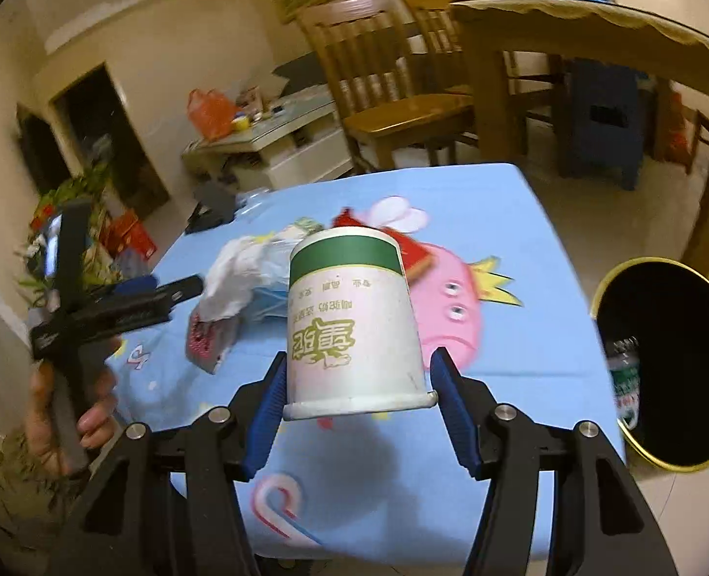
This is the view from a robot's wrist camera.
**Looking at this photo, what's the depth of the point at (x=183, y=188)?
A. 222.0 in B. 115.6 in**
B. 115.6 in

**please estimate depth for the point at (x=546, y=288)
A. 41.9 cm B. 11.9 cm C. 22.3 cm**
C. 22.3 cm

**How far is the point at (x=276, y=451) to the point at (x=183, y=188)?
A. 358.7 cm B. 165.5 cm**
A. 358.7 cm

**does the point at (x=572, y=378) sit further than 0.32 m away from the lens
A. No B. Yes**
A. No

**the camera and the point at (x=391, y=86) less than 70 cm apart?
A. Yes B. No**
B. No

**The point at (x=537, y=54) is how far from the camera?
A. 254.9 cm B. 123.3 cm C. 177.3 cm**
B. 123.3 cm

